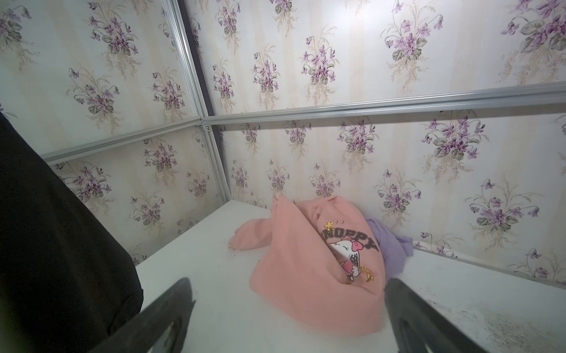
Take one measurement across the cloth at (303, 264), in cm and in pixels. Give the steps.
True span ≈ 27.8 cm
Endpoints: (257, 263), (383, 267)
Span in pixels = √((383 − 257)² + (267 − 263)²) = 126 px
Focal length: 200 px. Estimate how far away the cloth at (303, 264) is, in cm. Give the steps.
Depth = focal length × true span / span in pixels = 200 × 27.8 / 126 = 44.1 cm
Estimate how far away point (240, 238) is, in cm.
67.4
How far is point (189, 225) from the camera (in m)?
0.900
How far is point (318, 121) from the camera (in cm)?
66.7
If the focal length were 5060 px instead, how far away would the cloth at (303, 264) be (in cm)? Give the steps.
Depth = focal length × true span / span in pixels = 5060 × 27.8 / 126 = 1116.4 cm
